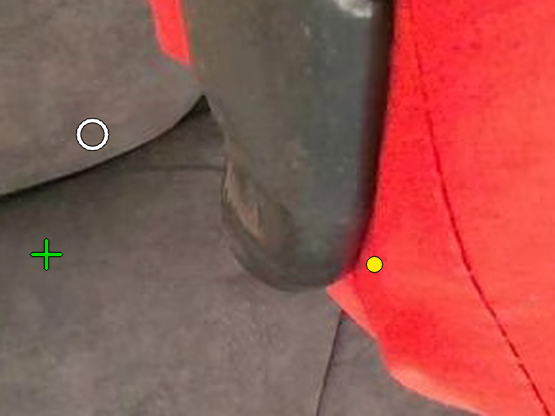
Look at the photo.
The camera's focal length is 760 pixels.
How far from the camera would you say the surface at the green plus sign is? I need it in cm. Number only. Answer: 45.1
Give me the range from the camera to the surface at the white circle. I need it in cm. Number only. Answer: 46.5
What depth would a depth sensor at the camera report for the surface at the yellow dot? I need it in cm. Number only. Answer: 7.2
